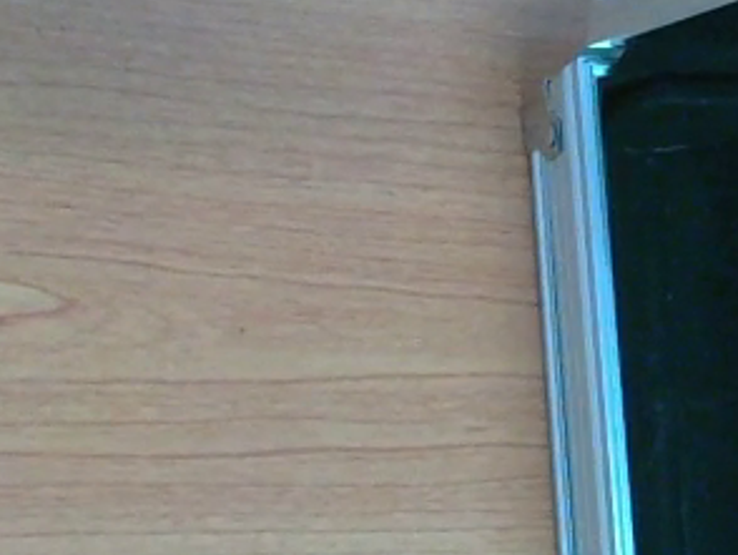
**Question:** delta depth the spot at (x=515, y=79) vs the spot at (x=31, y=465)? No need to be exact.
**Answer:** ~0.05 m.

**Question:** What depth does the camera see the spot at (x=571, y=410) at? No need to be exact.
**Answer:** ~0.24 m.

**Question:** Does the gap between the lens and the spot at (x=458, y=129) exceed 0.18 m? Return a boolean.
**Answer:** True

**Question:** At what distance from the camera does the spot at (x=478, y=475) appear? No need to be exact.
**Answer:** ~0.25 m.

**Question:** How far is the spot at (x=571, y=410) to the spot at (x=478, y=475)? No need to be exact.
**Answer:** ~0.03 m.

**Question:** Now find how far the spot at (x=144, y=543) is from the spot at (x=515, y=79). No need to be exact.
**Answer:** ~0.15 m.

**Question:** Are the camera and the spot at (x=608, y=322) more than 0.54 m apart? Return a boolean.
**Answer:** False

